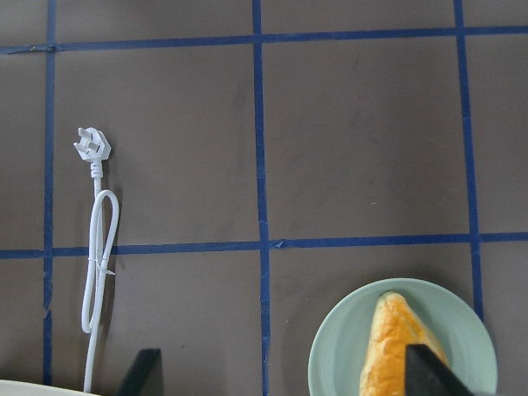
sideways + vertical offset from gripper axis to the plug seen at (90, 144)
Say it as you would aloud. Answer: one hundred eighty-eight millimetres to the left; one hundred three millimetres up
Lateral offset, tool tip to the plate seen at (336, 348)? Say it as you would aloud. Answer: eighty millimetres to the right
How far forward of the tool tip is the plate seen at (336, 348), along the tool axis? Say it as you would aloud. Answer: two hundred seventy-one millimetres
